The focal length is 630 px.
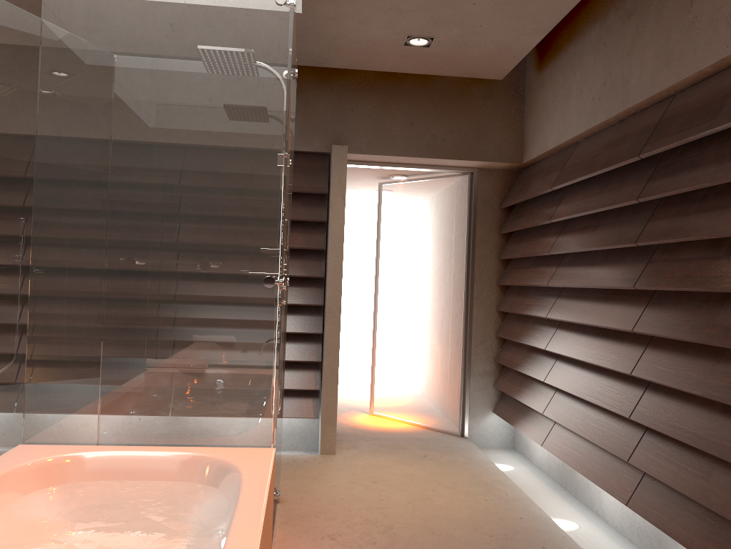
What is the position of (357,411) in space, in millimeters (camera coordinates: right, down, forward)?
(-71, 1184, 5482)

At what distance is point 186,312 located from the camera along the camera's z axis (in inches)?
91.3

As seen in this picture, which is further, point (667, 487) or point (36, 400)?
point (667, 487)

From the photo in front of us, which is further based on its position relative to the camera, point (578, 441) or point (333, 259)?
point (333, 259)

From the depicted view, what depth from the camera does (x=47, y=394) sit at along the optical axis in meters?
2.27

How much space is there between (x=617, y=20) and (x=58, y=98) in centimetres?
261

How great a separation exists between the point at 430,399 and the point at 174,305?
3.00m

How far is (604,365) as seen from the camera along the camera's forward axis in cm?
299

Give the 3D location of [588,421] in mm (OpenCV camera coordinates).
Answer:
(1133, 745, 3216)

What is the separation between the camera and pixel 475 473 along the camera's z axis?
381 cm

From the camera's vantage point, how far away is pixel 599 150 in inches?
130

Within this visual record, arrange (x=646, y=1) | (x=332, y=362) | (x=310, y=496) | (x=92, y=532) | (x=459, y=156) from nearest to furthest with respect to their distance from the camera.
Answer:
(x=92, y=532) → (x=646, y=1) → (x=310, y=496) → (x=332, y=362) → (x=459, y=156)

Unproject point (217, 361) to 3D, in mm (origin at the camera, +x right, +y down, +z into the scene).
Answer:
(-545, 319, 2328)

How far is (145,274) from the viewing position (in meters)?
2.31

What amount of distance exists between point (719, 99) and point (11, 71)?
278cm

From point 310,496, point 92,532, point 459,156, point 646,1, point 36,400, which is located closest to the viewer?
point 92,532

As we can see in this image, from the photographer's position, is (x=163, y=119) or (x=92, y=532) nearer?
(x=92, y=532)

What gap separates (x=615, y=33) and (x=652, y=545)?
96.4 inches

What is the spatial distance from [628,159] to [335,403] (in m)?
2.30

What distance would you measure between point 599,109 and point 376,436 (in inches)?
106

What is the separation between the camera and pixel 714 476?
7.38 feet

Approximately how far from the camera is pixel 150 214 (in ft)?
7.57

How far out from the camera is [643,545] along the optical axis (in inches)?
115
